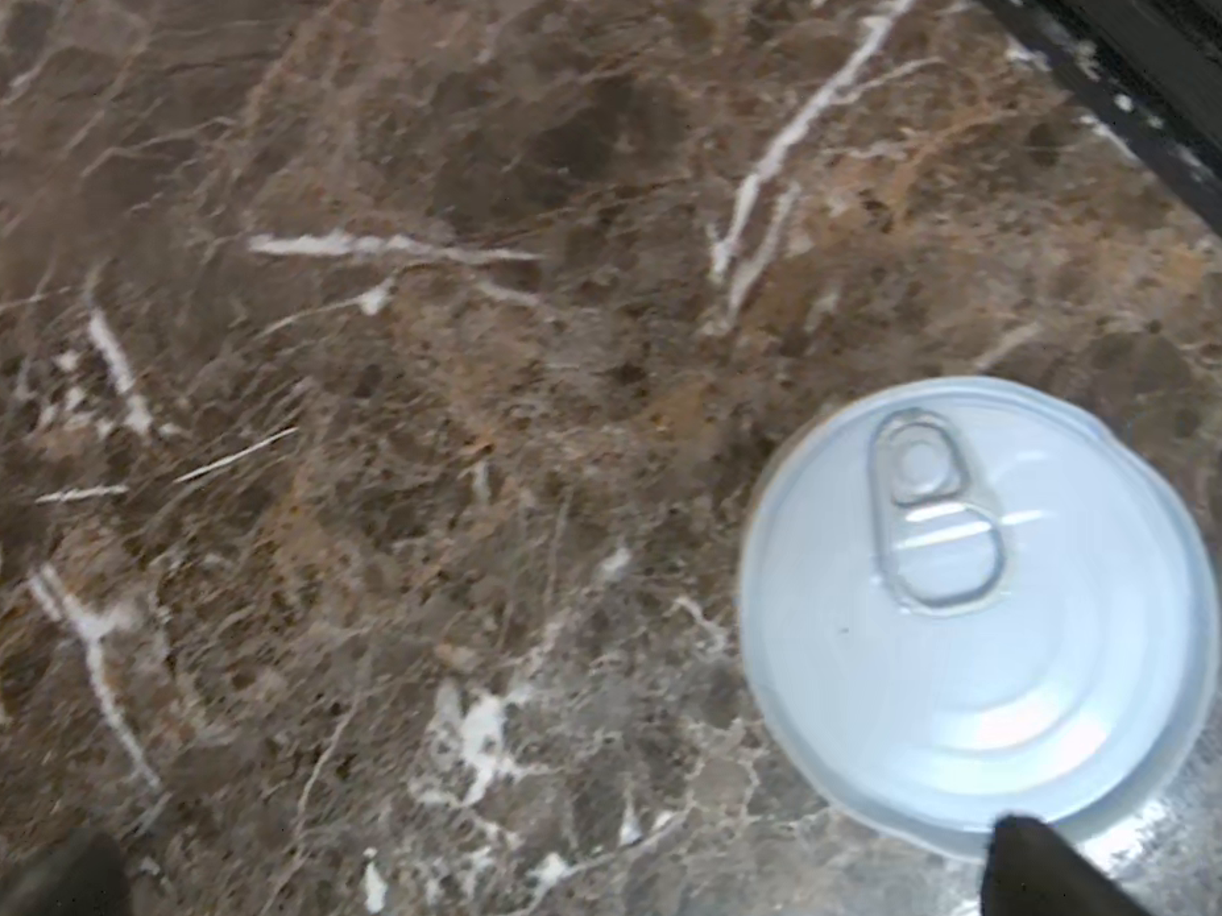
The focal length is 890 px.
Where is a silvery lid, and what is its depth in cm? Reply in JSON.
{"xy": [978, 601], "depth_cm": 15.4}
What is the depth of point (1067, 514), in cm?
15.1
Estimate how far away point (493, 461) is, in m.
0.234
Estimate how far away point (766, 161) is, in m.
0.223
